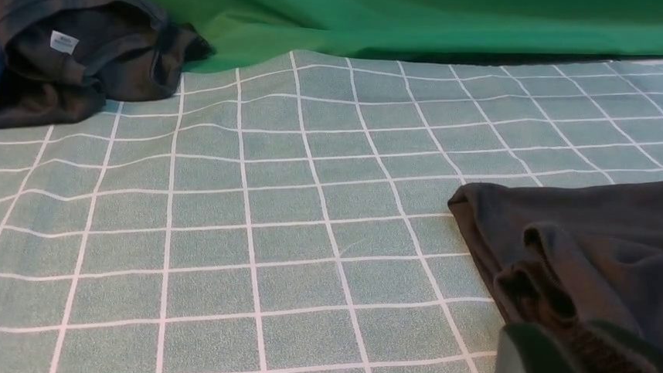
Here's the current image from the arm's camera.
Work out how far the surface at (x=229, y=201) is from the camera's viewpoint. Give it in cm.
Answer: 42.7 cm
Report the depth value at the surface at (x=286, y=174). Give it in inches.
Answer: 18.0 in
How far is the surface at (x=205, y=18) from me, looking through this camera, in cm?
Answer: 61.3 cm
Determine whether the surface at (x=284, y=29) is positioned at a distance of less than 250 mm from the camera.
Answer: no
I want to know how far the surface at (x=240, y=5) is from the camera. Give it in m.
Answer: 0.609 m
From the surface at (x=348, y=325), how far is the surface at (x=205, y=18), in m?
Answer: 0.367 m
